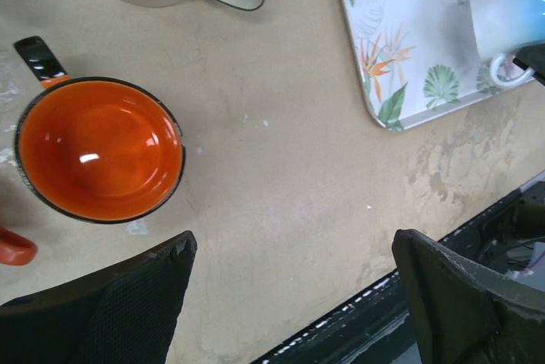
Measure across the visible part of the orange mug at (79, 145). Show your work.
Physical size: about 8.2 cm
Opposite edges: (50, 205), (113, 78)
Apparent size = sqrt((113 - 50)^2 + (205 - 78)^2) = 142 px
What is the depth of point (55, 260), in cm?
25.8
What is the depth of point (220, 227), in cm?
32.3
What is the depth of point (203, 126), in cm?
30.7
